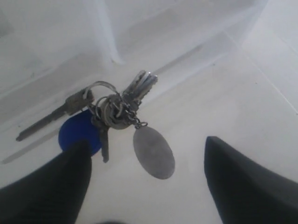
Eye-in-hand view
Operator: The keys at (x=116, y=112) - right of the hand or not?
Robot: Nope.
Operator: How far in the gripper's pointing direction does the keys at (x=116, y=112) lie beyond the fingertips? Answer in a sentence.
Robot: In the gripper's forward direction, the gap from the tips to the keys at (x=116, y=112) measures 5.1 cm.
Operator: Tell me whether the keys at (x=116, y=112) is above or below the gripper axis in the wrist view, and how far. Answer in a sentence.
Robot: The up/down offset of the keys at (x=116, y=112) from the tool axis, in the gripper frame, is 0.7 cm up.
